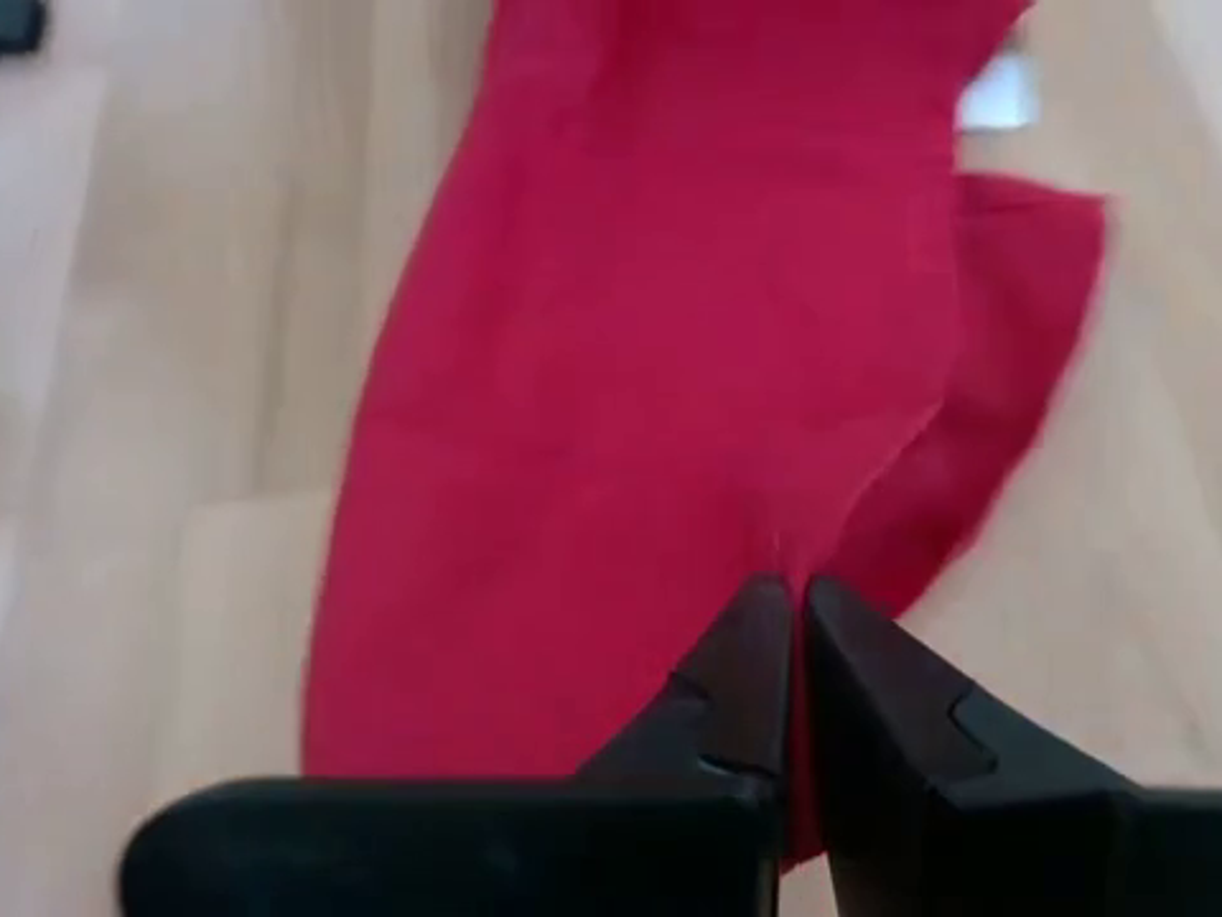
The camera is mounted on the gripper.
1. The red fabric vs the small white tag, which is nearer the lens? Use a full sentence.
Looking at the red fabric and the small white tag, what sits nearer the lens is the red fabric.
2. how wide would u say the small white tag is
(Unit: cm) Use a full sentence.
A gripper closing on the small white tag needs an opening of about 2.3 centimeters.
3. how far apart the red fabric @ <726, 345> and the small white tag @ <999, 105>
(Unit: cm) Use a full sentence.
The direct distance between the red fabric @ <726, 345> and the small white tag @ <999, 105> works out to 13.2 centimeters.
